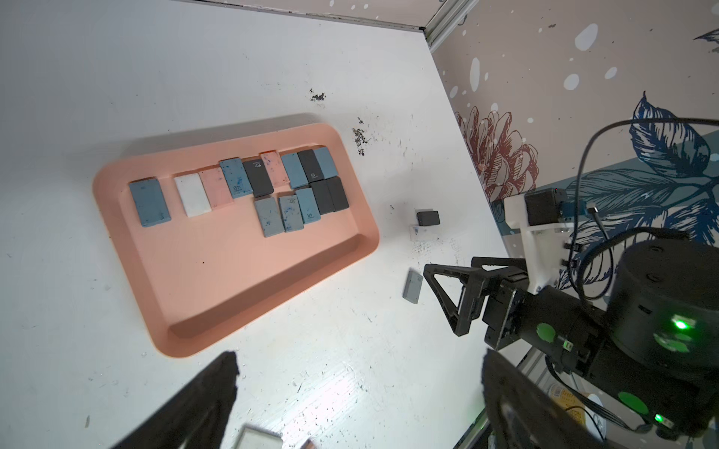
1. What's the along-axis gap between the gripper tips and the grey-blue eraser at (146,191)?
188 mm
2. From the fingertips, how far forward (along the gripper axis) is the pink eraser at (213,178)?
226 mm
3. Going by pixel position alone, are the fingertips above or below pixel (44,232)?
below
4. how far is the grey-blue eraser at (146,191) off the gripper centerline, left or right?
left: 223 mm
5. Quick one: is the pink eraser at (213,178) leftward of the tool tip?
yes
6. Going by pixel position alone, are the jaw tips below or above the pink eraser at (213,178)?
below
